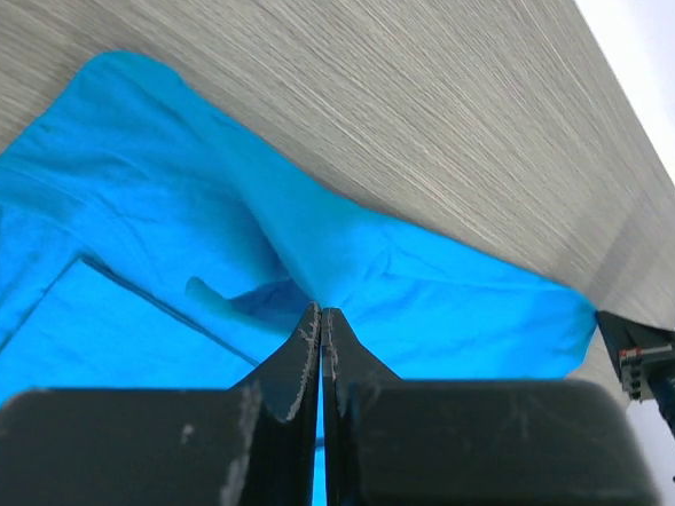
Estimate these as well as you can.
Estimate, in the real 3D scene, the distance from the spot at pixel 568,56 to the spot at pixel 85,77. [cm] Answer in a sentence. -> A string stretched from the spot at pixel 568,56 to the spot at pixel 85,77 would measure 39.1 centimetres.
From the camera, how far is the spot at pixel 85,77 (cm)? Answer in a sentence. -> Seen from the camera, the spot at pixel 85,77 lies at a depth of 21.9 centimetres.
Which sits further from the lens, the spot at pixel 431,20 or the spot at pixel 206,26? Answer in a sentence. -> Ranking the spot at pixel 206,26 and the spot at pixel 431,20 by depth, the farther comes out as the spot at pixel 431,20.
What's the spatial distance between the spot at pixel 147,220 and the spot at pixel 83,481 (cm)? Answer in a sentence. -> The distance of the spot at pixel 147,220 from the spot at pixel 83,481 is about 24.7 centimetres.
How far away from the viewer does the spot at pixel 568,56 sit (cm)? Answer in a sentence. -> Along the camera's viewing axis, the spot at pixel 568,56 is 40.4 centimetres out.
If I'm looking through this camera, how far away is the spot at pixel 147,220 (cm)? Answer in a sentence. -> Along the camera's viewing axis, the spot at pixel 147,220 is 25.6 centimetres out.
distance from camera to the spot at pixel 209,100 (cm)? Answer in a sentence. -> In camera coordinates, the spot at pixel 209,100 has a depth of 25.7 centimetres.
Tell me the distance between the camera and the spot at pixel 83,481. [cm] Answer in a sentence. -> From where the picture was taken, the spot at pixel 83,481 is about 2.9 centimetres away.
